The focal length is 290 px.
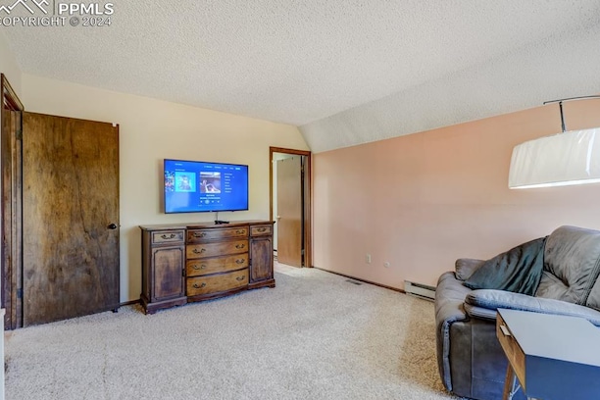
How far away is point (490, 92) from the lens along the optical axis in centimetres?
275

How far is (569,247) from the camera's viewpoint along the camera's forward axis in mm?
1969

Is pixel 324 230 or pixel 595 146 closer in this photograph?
pixel 595 146

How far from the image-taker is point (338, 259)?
4.65 meters

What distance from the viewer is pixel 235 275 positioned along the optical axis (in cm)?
356

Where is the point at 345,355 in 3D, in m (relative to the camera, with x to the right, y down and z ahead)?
(0.35, 1.18, 2.19)

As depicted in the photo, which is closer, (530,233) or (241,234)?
(530,233)

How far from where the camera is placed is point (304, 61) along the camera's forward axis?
255 cm

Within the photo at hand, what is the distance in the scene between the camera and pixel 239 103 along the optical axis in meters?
3.70

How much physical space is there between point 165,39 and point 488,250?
3526 millimetres

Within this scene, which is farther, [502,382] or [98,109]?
[98,109]

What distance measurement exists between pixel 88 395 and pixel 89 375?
231 mm

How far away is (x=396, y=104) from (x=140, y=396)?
354 centimetres

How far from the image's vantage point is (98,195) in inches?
119

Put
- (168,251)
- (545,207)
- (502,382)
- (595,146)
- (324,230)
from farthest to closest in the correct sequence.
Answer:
(324,230) > (168,251) > (545,207) > (502,382) > (595,146)

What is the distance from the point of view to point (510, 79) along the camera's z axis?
2565mm

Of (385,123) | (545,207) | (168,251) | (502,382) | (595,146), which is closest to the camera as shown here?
(595,146)

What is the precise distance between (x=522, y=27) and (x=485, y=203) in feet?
5.36

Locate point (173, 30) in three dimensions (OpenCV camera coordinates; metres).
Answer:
(-0.91, -1.22, 2.11)

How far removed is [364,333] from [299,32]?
8.21ft

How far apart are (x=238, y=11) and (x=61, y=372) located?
268 centimetres

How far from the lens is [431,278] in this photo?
343cm

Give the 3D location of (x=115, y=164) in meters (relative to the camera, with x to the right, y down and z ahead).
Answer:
(-1.96, -0.38, 3.12)
